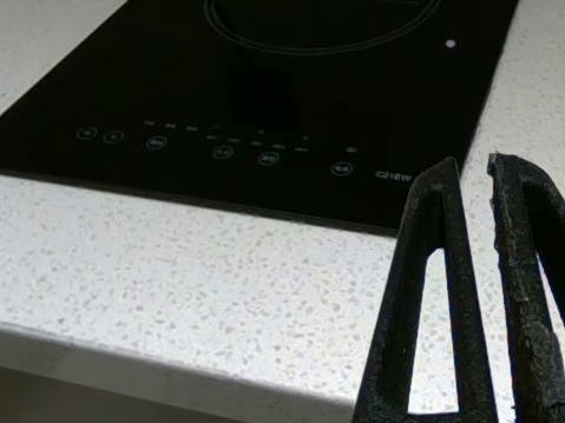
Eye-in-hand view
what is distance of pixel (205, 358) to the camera 14.7in
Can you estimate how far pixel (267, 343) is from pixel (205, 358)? 1.1in
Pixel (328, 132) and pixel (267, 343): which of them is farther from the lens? pixel (328, 132)
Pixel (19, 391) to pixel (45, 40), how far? 10.6in
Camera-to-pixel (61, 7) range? 26.1in
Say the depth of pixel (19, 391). 19.9in
